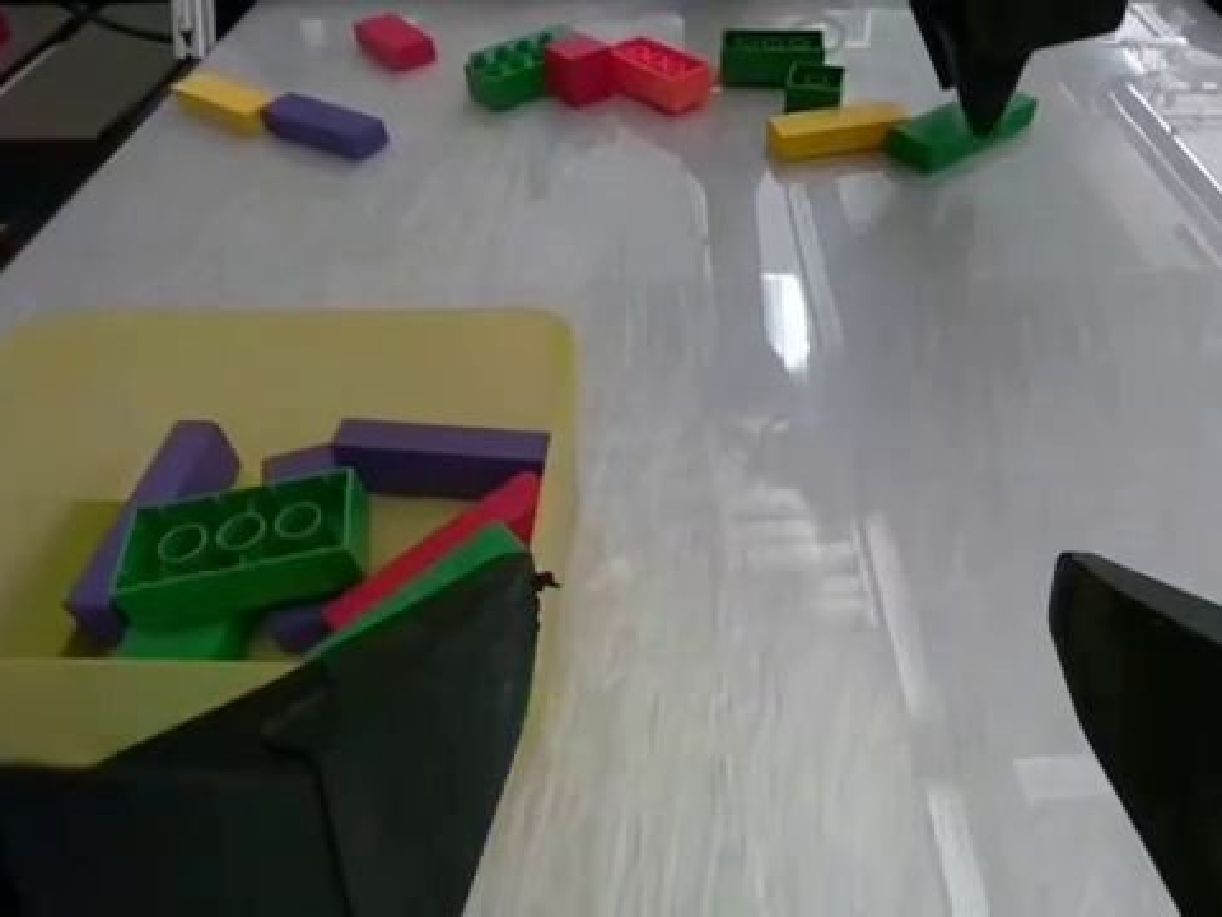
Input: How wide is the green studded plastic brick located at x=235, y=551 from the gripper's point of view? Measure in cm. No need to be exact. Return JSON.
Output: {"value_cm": 4}
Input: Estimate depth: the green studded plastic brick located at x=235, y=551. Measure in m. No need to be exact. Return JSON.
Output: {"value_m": 0.24}
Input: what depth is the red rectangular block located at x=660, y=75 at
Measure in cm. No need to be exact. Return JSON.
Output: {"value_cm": 49}
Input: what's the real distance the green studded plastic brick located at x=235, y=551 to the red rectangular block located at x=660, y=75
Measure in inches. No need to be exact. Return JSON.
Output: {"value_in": 15}
